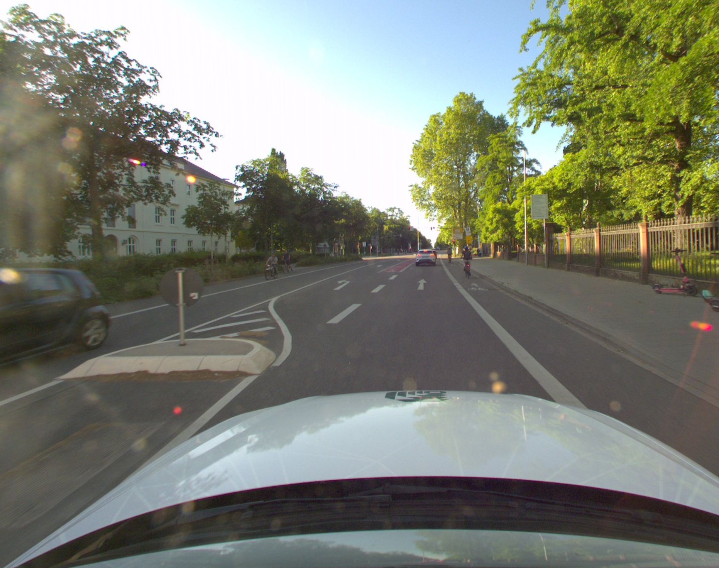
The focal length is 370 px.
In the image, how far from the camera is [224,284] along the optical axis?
21414 millimetres

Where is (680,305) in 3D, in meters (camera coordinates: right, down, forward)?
(7.10, 0.51, 7.46)

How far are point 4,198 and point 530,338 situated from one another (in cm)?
2300

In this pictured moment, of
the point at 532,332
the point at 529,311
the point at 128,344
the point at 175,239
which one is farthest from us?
the point at 175,239

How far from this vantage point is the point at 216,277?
2390cm

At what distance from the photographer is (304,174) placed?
4459 centimetres

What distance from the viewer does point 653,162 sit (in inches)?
550

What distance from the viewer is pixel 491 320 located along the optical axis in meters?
7.89

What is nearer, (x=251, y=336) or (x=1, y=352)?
(x=1, y=352)

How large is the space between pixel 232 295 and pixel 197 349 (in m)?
9.34

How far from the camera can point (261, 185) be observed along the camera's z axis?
2927 cm

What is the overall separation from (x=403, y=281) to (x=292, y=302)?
7694 millimetres

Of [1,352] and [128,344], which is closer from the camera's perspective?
[1,352]

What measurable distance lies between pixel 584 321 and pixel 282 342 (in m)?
5.80

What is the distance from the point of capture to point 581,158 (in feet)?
49.6

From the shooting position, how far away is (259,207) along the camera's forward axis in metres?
34.1

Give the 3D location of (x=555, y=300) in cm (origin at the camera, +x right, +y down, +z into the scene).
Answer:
(535, 47, 963)

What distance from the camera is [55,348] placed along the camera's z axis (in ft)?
21.0

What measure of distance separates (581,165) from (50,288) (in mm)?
18049

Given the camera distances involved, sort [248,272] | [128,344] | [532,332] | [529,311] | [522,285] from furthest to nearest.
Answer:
1. [248,272]
2. [522,285]
3. [529,311]
4. [128,344]
5. [532,332]

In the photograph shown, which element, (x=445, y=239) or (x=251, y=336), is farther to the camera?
(x=445, y=239)

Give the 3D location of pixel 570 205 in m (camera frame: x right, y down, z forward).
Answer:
(13.29, -4.78, 21.53)

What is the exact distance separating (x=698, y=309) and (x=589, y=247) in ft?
31.8
